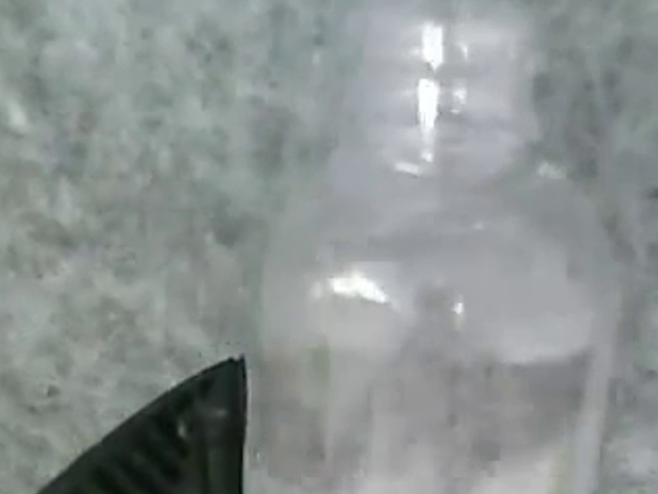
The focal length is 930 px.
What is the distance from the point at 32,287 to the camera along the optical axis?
0.133m

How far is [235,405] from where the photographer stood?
11.8cm

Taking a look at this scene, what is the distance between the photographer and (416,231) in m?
0.120

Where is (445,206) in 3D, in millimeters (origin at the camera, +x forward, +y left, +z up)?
(119, -15, 5)

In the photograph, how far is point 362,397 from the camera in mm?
127

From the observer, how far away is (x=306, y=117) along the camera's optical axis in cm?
12.3

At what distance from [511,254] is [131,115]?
0.053m

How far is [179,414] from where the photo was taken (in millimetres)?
116

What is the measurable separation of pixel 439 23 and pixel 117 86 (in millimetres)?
42

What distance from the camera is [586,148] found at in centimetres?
12.4

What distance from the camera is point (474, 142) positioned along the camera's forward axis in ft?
0.380

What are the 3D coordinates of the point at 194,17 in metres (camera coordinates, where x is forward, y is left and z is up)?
(0.118, 0.017, 0.029)

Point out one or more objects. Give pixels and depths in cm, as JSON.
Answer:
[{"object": "uncapped bottle", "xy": [439, 349], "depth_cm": 12.4}]

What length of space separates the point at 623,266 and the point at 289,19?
0.057 meters
